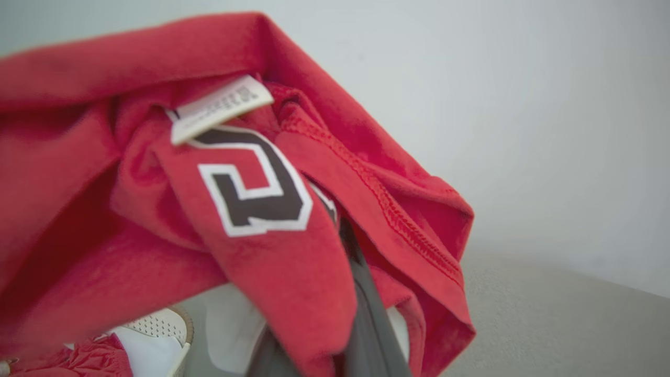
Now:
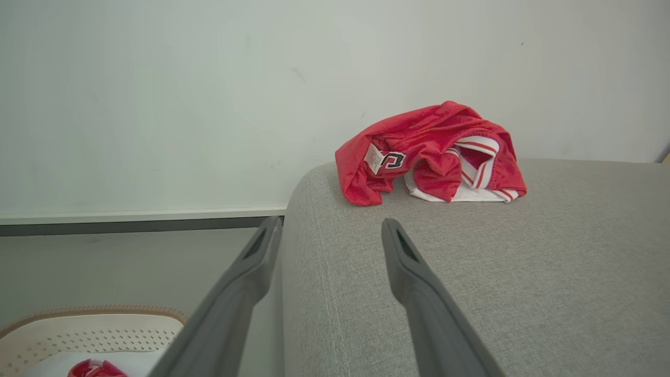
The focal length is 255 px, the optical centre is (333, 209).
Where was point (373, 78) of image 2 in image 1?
[429, 162]
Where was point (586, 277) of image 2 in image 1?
out of view
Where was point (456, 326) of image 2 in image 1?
on the gripper
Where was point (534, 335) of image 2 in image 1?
out of view
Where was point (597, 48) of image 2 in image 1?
out of view
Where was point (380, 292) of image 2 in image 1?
out of view
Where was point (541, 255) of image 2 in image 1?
out of view
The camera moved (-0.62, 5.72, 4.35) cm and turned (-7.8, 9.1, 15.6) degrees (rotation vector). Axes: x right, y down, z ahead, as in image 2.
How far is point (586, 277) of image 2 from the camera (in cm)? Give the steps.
In image 1: out of view, so can't triangulate
Depth by eye ≈ 21.7 cm
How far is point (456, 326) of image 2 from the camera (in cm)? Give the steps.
In image 1: it moves with the camera, so can't triangulate
Depth by eye ≈ 6.2 cm
